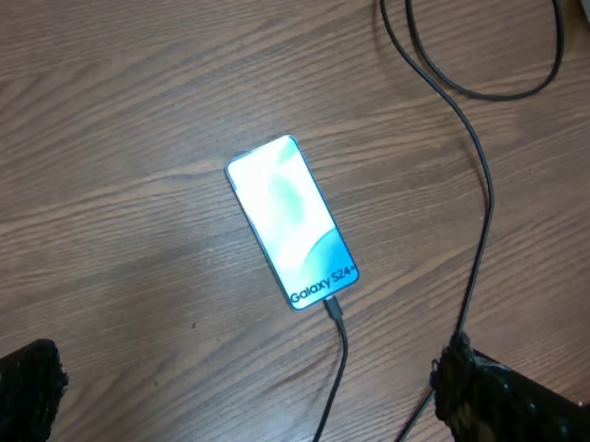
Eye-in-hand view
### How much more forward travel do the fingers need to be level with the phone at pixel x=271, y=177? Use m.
0.293 metres.

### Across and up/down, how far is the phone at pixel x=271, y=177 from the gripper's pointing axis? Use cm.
1.4 centimetres right; 5.9 centimetres down.

